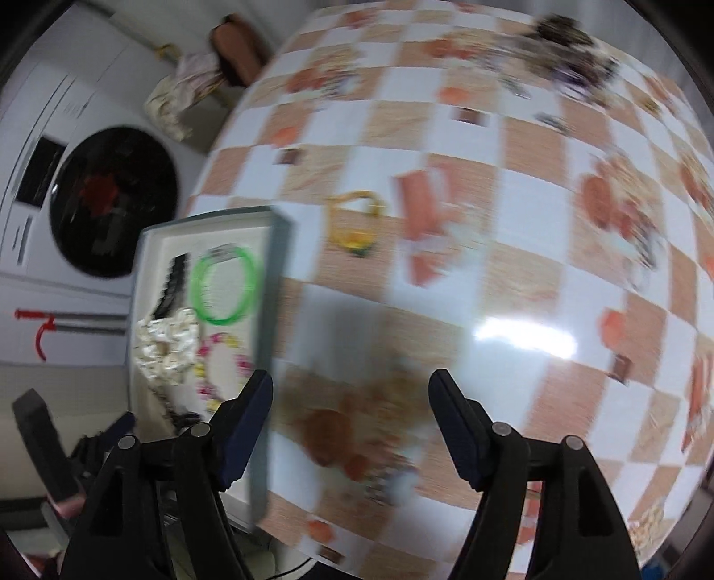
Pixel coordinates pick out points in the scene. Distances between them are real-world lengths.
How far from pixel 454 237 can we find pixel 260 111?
11.06 inches

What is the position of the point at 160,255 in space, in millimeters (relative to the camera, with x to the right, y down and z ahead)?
(-244, -64, 290)

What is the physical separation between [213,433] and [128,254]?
94.0 centimetres

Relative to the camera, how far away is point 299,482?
0.668 feet

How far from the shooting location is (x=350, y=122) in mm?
227

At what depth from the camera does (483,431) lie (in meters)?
0.072

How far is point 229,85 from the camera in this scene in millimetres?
557

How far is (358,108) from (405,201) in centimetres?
12.6

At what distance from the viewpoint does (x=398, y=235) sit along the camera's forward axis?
0.200 metres

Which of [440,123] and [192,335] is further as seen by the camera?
[192,335]

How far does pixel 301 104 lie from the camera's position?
0.250 m

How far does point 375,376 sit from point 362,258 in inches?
3.49

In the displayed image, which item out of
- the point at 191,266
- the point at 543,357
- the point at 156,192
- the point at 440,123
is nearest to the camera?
the point at 543,357

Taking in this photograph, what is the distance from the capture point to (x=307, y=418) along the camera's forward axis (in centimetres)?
20.8

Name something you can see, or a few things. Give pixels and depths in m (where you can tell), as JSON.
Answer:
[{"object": "tray", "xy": [267, 285], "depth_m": 0.200}, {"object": "yellow bracelet", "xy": [354, 219]}]

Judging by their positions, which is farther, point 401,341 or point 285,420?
point 285,420

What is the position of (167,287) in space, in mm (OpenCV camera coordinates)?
(-197, -18, 250)

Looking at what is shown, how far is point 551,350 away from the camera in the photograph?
0.153 m
